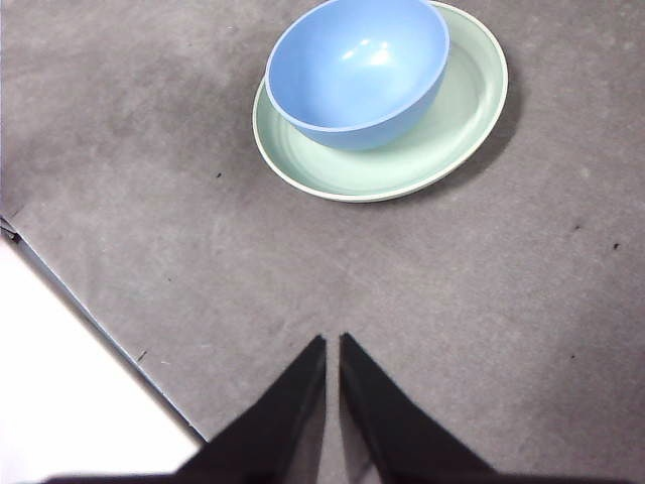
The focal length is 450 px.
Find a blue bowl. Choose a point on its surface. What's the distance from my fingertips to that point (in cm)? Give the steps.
Where the fingertips would meet: pixel (334, 349), depth ~ 12.3 cm
Blue bowl: pixel (355, 71), depth ~ 39.0 cm
Forward = object depth - fingertip depth = 39.0 - 12.3 = 26.7 cm
Right of the fingertips ~ 2.0 cm
Down from the fingertips ~ -17.5 cm
Straight-line distance = sqrt(forward**2 + right**2 + down**2) = sqrt(26.7**2 + 2.0**2 + (-17.5)**2) = 32.0 cm
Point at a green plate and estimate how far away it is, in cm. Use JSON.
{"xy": [460, 120], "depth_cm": 34.8}
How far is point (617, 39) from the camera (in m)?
0.353
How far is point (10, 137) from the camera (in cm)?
49.5
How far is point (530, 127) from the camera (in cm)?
33.8
